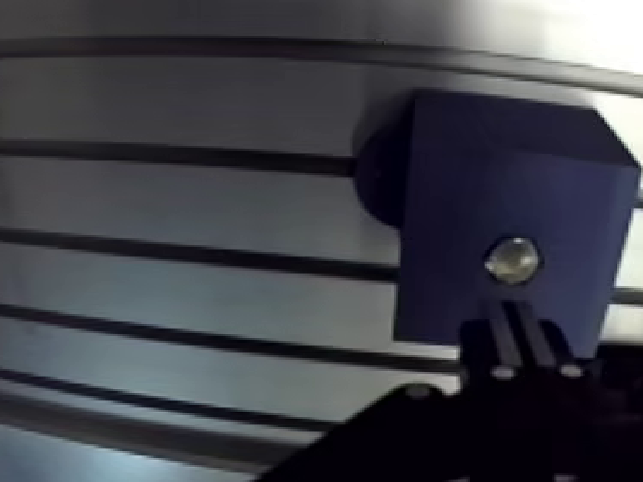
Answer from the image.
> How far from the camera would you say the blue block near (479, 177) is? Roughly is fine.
It's roughly 20cm from the lens.
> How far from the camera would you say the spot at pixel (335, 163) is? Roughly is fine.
It's roughly 28cm from the lens.
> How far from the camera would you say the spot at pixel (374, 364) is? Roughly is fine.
It's roughly 33cm from the lens.
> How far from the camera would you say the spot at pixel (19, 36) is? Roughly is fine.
It's roughly 27cm from the lens.
